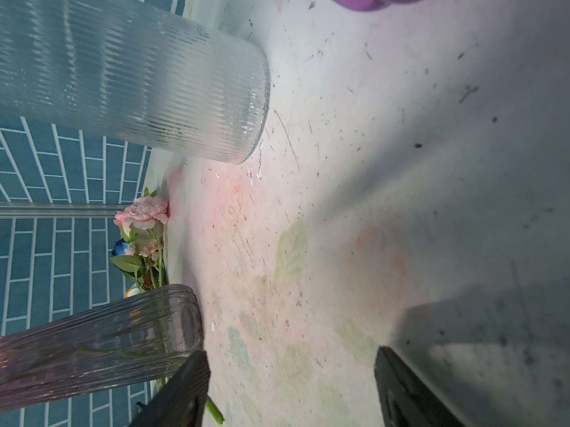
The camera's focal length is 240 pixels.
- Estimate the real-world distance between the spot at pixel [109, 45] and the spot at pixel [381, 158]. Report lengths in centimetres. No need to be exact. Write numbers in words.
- sixteen centimetres
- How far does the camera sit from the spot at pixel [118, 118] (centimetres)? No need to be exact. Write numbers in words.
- fifteen centimetres
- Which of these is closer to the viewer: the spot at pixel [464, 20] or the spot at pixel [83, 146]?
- the spot at pixel [464, 20]
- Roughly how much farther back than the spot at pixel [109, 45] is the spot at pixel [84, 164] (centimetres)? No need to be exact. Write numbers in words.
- forty-eight centimetres
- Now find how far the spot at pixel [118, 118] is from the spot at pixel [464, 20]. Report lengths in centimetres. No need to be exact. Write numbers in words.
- eighteen centimetres
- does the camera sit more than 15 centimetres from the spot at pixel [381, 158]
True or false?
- false
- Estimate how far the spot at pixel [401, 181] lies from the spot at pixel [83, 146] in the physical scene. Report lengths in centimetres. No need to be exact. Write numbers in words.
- seventy-one centimetres
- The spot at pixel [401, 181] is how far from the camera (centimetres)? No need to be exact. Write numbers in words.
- ten centimetres
